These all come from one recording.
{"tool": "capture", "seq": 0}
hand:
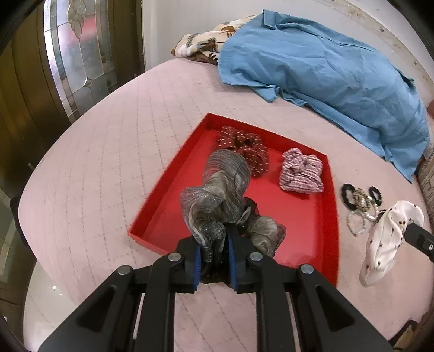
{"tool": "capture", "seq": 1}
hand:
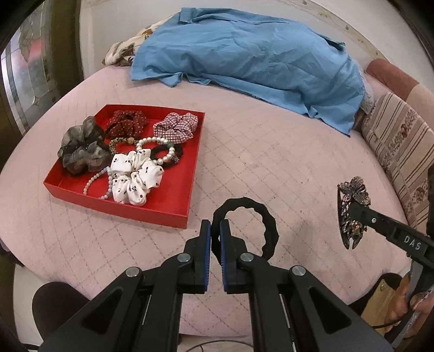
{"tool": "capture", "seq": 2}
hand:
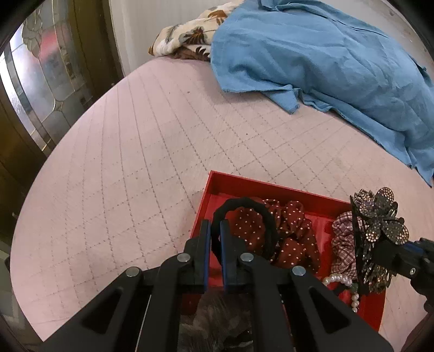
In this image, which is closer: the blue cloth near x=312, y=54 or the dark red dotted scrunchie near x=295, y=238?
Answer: dark red dotted scrunchie
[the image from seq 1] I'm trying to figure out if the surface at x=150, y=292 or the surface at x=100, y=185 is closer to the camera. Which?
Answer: surface at x=150, y=292
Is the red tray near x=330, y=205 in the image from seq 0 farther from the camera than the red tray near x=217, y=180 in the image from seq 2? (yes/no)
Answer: Yes
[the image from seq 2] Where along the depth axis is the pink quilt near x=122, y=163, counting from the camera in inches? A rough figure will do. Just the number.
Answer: 8
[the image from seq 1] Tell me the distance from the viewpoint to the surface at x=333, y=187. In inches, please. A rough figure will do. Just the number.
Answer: 13
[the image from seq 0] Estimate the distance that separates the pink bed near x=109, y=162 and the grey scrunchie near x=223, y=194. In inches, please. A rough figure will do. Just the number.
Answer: 9
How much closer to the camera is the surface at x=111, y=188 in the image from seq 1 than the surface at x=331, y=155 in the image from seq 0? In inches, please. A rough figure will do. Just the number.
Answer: 5
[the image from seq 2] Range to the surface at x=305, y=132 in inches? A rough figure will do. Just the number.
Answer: 10
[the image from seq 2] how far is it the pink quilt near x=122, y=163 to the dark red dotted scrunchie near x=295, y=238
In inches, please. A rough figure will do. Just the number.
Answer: 9
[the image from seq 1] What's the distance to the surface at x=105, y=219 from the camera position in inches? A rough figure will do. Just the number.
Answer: 7
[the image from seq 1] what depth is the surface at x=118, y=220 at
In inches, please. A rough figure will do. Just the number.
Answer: 8
